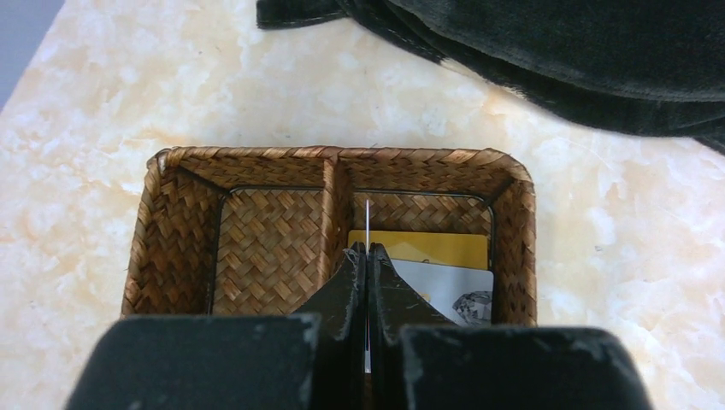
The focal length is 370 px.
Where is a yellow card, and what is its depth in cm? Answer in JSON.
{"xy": [454, 249], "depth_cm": 22.4}
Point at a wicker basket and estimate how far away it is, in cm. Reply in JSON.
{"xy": [250, 211], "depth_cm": 25.5}
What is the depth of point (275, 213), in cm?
25.3
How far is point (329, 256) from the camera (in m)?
0.175
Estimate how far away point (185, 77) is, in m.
0.287
